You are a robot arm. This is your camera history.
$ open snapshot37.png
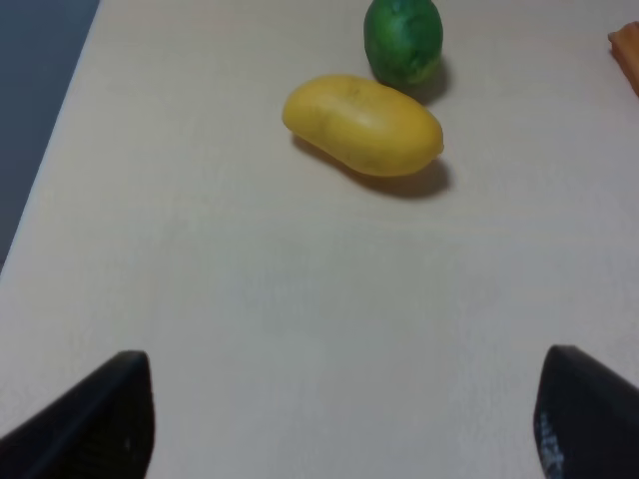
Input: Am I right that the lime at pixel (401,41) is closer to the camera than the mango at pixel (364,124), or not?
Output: No
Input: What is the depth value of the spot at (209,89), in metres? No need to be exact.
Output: Approx. 0.46m
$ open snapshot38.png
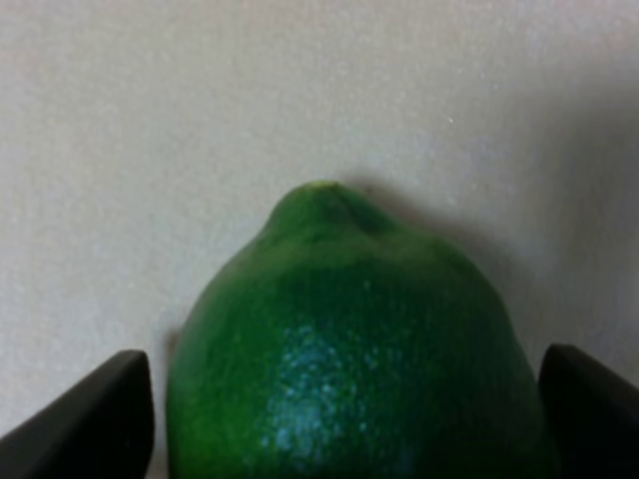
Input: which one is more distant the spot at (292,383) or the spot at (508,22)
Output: The spot at (508,22)
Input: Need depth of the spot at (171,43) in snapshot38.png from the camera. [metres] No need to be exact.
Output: Approx. 0.11m
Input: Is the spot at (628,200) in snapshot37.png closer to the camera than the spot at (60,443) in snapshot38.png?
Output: No
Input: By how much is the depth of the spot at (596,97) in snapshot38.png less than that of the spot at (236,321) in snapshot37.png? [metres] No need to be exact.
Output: 0.23m
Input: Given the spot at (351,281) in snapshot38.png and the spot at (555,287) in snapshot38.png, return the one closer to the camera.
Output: The spot at (351,281) in snapshot38.png
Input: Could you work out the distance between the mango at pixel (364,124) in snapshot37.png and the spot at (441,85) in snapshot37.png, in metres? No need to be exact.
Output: Approx. 0.14m
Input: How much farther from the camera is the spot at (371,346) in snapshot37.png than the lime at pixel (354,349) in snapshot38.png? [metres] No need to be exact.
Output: 0.27m
